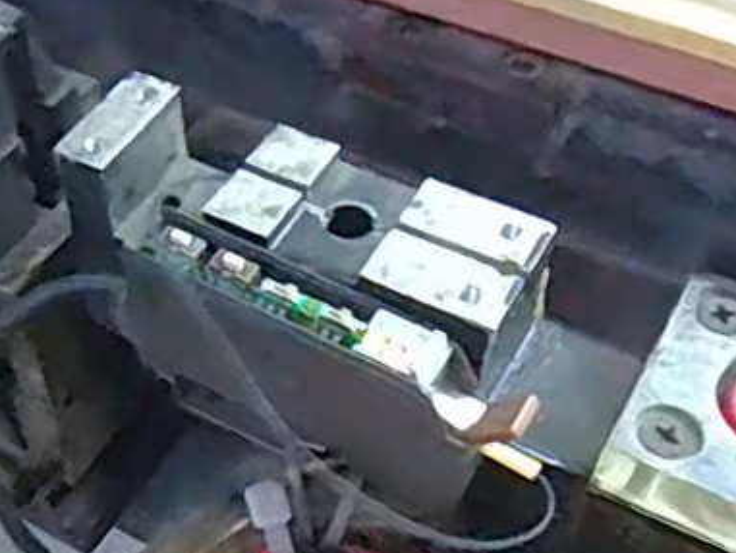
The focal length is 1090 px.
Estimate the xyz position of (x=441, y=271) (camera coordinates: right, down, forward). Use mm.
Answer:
(11, 0, 166)

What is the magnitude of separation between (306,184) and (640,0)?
0.06 m

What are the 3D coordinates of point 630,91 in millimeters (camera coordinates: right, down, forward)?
(42, -30, 190)

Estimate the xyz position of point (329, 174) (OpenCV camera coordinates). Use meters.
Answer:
(-0.007, -0.016, 0.182)

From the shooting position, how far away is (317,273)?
16.9 cm

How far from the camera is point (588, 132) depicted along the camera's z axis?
0.19 meters

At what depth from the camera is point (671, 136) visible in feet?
0.61

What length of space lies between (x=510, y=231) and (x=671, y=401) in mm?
35

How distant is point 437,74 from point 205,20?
0.161 ft

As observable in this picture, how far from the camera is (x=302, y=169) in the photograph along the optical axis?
18.1 centimetres

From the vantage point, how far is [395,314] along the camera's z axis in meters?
0.16

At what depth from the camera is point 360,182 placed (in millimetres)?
183

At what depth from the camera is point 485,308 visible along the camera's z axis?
6.39 inches

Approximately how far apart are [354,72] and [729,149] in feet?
0.22

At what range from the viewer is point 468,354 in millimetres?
163

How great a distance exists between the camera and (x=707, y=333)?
6.99 inches
